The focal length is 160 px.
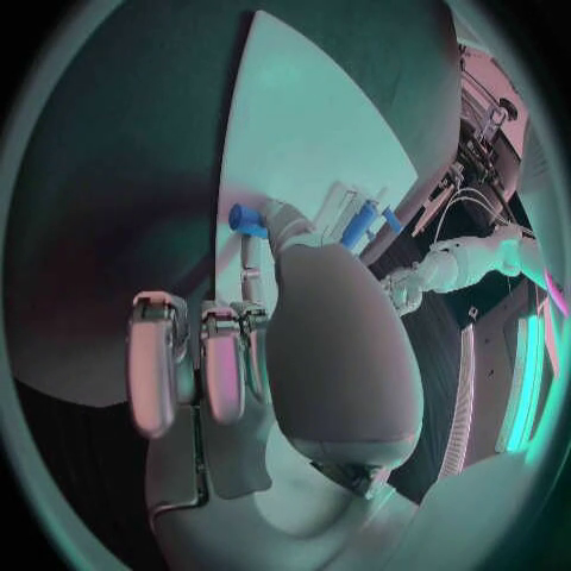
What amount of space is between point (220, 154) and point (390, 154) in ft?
0.64

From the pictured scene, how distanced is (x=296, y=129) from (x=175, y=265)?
117 millimetres

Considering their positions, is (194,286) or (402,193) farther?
(402,193)

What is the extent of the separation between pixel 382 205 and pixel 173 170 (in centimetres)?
28.3

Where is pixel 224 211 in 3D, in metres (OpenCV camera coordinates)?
(-0.039, -0.040, 0.101)

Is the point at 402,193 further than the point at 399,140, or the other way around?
the point at 402,193

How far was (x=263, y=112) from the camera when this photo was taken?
2.63 inches

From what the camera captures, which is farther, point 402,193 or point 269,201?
point 402,193

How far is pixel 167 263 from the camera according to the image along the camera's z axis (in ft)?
0.34

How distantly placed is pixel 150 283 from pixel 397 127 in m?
0.27

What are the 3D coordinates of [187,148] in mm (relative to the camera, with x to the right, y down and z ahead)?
(-47, -54, 61)

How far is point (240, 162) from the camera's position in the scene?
3.26 inches

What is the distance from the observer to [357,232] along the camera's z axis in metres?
0.18

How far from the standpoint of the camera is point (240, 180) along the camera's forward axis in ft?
0.30

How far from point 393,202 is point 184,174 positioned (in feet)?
1.11

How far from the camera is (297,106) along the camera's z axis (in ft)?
0.23

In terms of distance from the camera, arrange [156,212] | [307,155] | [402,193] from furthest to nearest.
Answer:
1. [402,193]
2. [307,155]
3. [156,212]

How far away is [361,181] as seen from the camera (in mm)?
158

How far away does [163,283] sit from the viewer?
0.370 ft

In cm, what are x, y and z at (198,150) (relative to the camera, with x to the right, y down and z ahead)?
(-4.3, -5.5, 6.6)

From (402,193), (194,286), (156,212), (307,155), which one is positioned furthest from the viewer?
(402,193)

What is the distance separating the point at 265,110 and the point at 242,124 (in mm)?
14

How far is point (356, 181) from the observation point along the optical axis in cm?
15.3
